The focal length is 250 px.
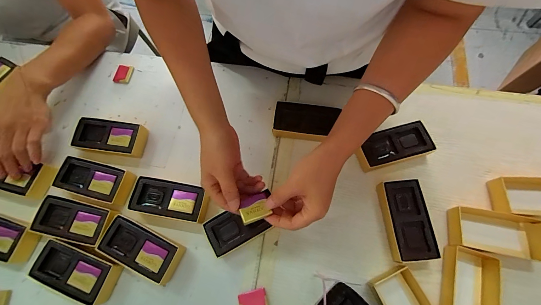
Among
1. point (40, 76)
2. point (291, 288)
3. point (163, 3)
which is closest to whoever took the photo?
point (163, 3)

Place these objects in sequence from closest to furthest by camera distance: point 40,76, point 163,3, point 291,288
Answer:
point 163,3 → point 291,288 → point 40,76

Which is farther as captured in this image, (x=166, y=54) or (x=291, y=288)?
(x=291, y=288)

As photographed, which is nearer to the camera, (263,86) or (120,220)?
(120,220)

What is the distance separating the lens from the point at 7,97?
1.256 ft

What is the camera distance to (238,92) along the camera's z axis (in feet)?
1.58

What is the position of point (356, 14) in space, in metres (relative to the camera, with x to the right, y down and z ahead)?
(0.079, -0.127, 0.231)

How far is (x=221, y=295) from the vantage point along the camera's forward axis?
14.29 inches

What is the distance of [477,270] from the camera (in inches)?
14.15

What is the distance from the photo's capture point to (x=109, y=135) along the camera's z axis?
431 millimetres

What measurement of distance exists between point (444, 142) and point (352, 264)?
27.1cm

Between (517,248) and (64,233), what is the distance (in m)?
0.68

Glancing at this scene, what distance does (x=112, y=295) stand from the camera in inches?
14.65

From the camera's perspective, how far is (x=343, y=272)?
0.36 m

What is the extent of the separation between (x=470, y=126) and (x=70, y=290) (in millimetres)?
693

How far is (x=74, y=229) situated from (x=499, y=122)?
72.5 centimetres

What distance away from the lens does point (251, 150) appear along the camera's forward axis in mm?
444

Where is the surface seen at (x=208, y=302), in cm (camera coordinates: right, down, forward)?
(-9.0, 21.8, 36.3)

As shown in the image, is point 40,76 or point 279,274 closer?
point 279,274

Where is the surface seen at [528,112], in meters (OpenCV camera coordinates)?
(0.461, -0.072, 0.446)

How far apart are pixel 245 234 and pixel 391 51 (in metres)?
0.30

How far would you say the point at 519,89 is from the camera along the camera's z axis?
40.53 inches

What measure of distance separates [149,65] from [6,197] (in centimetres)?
34.5
